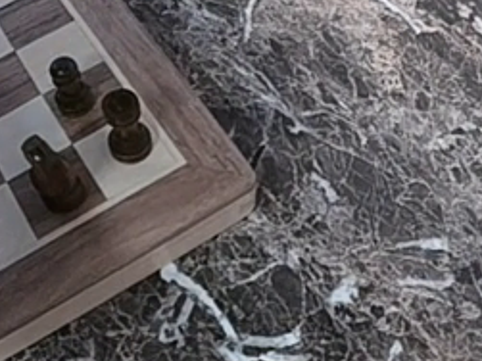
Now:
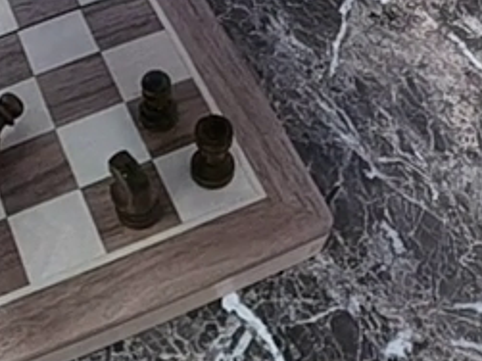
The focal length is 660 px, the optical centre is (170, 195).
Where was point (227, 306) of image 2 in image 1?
[166, 276]
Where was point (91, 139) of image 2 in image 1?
[13, 134]
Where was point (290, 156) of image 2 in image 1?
[206, 120]
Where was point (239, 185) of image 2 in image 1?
[158, 155]
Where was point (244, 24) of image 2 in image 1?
[156, 5]
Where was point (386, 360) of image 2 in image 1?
[333, 308]
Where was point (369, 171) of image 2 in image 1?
[293, 127]
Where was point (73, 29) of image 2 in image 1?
out of view
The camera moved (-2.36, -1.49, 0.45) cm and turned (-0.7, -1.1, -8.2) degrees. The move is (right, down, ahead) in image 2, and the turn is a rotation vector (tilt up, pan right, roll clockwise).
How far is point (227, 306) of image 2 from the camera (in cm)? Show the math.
Match in image 1: (166, 276)
Lens distortion: small
With the camera's turn undone = (166, 276) rotated by (0.7, 1.1, 8.2) degrees = (168, 267)
Shift in x = 168 - 227 = -59 px
Pixels from centre = 168 - 170 = -2 px
Depth = (focal length * move right - pixels from centre * move ahead) / shift = (660 * (-2.36) - (-2) * 0.45) / (-59) = (-1557.6 - (-0.9)) / (-59) = -1556.7 / (-59) = 26.4 cm
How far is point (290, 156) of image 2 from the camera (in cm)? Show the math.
Match in image 1: (206, 120)
Lens distortion: small
With the camera's turn undone = (206, 120) rotated by (0.7, 1.1, 8.2) degrees = (230, 119)
Shift in x = 230 - 290 = -60 px
Pixels from centre = 230 - 170 = 60 px
Depth = (focal length * move right - pixels from centre * move ahead) / shift = (660 * (-2.36) - 60 * 0.45) / (-60) = (-1557.6 - 27) / (-60) = -1584.6 / (-60) = 26.4 cm
